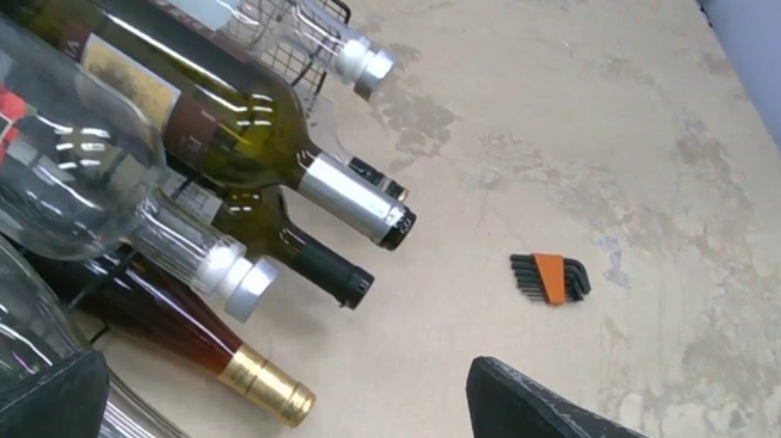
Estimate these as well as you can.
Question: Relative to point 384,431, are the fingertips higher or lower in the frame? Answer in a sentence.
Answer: The fingertips are higher in the frame.

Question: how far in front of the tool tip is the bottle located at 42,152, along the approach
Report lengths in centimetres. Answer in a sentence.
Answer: The remaining forward travel before the fingers are even with the bottle located at 42,152 is 13.9 cm.

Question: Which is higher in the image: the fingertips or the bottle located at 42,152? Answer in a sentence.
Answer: The bottle located at 42,152 is higher in the image.

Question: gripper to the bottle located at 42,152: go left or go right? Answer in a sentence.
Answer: To line up with the bottle located at 42,152, the gripper must shift left.

